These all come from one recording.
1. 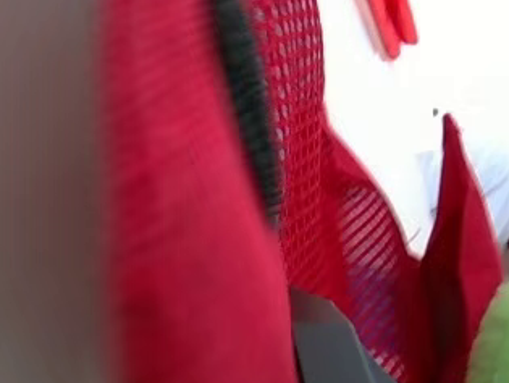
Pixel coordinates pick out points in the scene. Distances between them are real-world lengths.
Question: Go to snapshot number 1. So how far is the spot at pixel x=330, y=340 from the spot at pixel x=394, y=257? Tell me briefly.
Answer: 163 millimetres or so.

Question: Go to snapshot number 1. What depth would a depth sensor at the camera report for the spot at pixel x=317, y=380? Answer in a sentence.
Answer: I'd say 68 millimetres.

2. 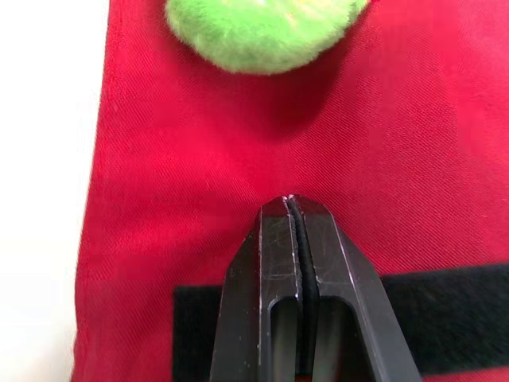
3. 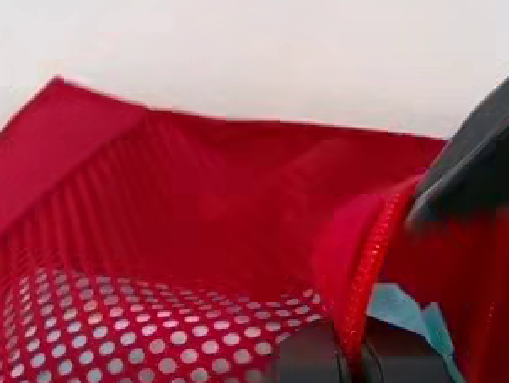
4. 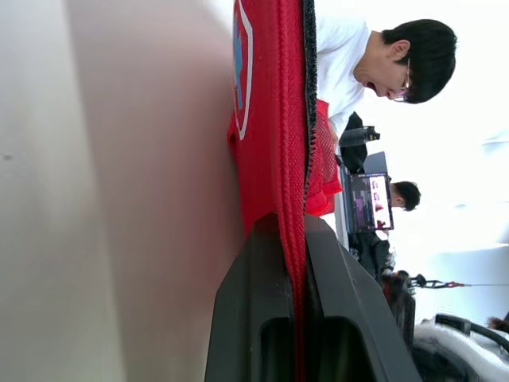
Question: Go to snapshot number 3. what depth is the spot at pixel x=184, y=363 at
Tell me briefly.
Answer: Around 110 millimetres.

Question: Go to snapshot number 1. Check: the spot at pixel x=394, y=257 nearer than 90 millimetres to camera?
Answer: Nope

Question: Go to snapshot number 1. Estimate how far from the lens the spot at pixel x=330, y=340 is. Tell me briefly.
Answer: Estimated at 73 millimetres.

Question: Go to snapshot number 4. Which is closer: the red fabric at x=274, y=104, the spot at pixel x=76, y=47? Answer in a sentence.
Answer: The red fabric at x=274, y=104 is the nearer one.

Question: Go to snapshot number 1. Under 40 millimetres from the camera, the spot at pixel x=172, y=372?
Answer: Nope

